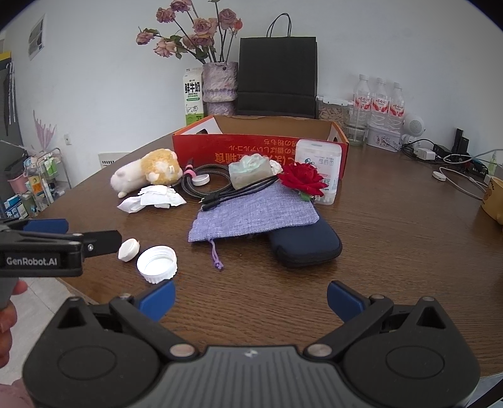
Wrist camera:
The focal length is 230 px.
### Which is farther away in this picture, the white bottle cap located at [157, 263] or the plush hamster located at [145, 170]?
The plush hamster is the more distant one.

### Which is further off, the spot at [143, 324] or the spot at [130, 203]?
The spot at [130, 203] is farther.

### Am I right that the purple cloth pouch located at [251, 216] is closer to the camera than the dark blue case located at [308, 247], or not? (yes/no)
No.

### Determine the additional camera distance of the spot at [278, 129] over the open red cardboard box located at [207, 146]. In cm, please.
Something like 16.9 centimeters.

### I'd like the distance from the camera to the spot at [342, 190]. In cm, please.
Roughly 37.1 centimeters.

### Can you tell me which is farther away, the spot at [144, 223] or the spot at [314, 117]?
The spot at [314, 117], I'd say.

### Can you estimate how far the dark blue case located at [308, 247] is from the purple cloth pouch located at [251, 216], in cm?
Roughly 7.2 centimeters in a straight line.

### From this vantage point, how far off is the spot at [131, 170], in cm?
Somewhere near 34.9 centimeters.

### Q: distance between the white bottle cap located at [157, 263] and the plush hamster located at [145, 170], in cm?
18.0 centimeters

